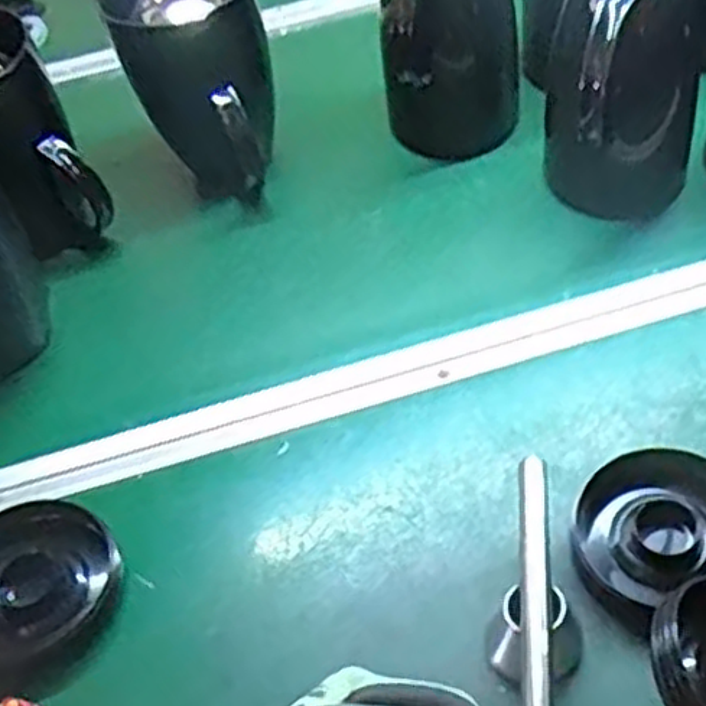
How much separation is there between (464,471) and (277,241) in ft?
0.99

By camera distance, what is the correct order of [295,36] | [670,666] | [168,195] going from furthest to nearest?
1. [295,36]
2. [168,195]
3. [670,666]

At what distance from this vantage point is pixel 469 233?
85.3 centimetres

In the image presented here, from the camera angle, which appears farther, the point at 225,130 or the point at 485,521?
the point at 225,130

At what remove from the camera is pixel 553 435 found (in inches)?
27.13

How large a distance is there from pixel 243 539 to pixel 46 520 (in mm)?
145

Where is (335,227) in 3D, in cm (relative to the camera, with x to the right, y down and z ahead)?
(-1.4, -11.2, 85.9)

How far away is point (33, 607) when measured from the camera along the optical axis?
25.29 inches

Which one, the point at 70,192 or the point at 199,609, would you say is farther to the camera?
the point at 70,192

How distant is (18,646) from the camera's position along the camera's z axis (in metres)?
0.63

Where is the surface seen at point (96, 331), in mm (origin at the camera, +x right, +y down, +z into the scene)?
(-227, -16, 852)

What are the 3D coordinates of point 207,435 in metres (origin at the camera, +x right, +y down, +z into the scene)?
(-0.113, 0.066, 0.732)

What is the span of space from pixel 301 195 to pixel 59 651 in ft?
1.55

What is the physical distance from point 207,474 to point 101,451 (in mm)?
86

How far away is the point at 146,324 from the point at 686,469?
1.603 feet

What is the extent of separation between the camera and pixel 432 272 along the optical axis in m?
0.82

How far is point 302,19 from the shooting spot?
3.621 ft

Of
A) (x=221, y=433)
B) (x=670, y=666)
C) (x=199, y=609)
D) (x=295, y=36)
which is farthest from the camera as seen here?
(x=295, y=36)

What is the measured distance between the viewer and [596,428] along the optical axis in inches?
26.97

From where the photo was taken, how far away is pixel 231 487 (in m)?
0.70

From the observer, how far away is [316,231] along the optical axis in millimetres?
859

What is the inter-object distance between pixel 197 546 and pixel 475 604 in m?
0.21

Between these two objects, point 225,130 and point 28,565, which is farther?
point 225,130
